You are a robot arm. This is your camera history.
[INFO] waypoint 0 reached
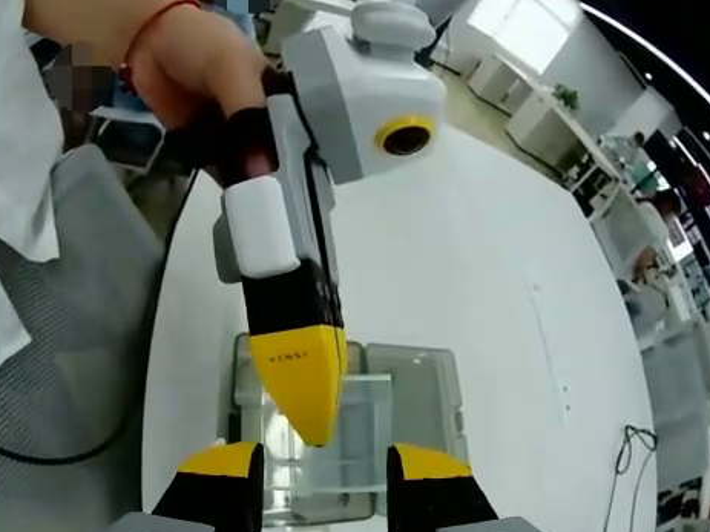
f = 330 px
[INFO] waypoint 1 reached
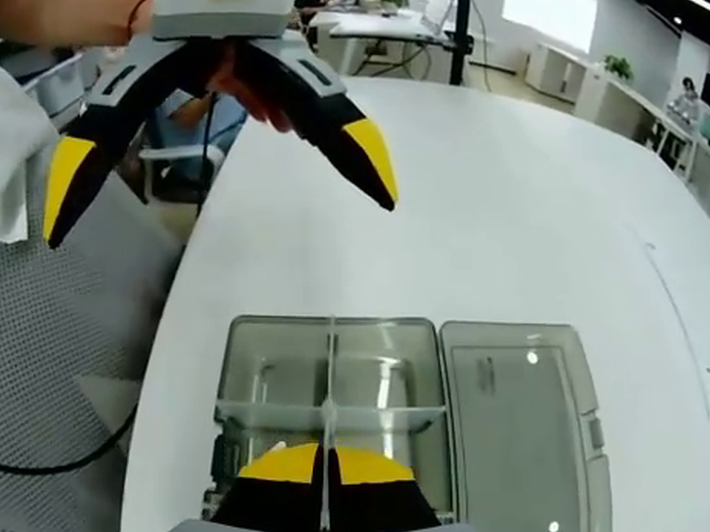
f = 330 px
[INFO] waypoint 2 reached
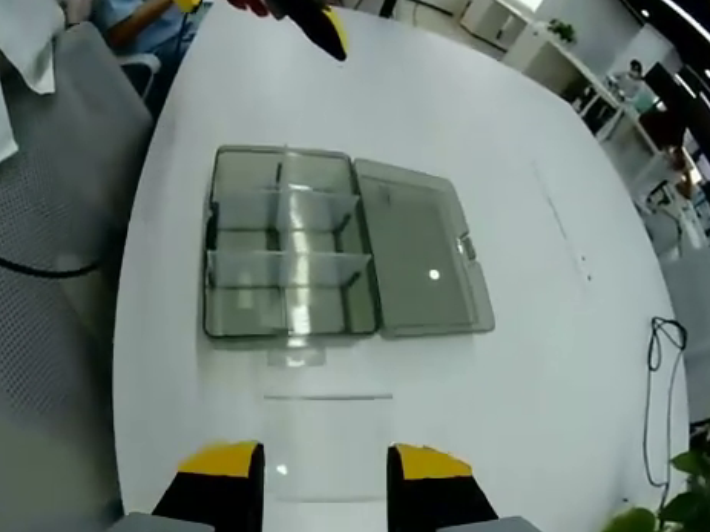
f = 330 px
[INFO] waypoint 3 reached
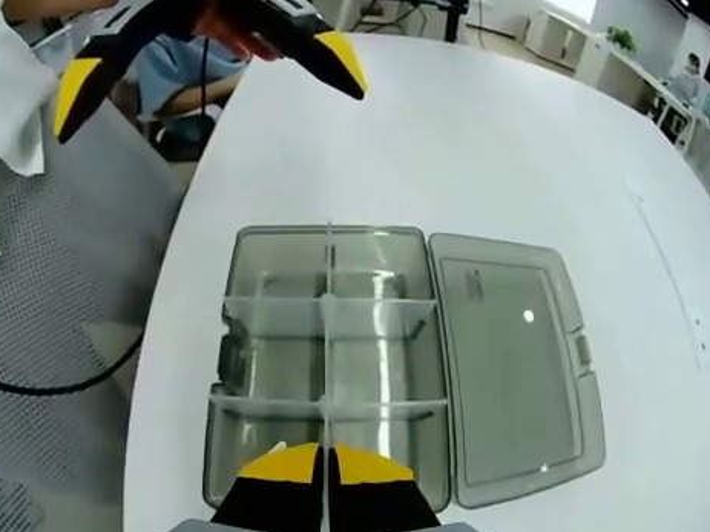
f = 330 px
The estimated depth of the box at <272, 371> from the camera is 7.3 inches.
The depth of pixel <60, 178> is 6.0 inches.
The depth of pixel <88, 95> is 3.9 inches.
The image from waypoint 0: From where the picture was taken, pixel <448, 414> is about 12.0 inches away.
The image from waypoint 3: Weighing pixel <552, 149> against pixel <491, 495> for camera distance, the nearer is pixel <491, 495>.
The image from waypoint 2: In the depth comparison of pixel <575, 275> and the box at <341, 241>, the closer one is the box at <341, 241>.
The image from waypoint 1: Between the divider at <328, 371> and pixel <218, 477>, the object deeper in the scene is the divider at <328, 371>.
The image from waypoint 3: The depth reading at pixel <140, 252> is 8.7 inches.
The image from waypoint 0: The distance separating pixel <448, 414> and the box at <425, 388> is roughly 1.6 inches.
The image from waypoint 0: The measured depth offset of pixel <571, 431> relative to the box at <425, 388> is 3.4 inches.
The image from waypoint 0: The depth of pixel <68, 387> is 5.7 inches.
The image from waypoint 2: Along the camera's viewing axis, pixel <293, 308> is 9.6 inches out.
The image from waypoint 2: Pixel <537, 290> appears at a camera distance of 13.8 inches.
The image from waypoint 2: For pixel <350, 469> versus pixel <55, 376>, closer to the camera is pixel <55, 376>.
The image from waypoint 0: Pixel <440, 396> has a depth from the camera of 12.4 inches.
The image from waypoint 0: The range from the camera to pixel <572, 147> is 127.5 inches.
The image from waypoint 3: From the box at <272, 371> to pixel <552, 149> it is 16.9 inches.
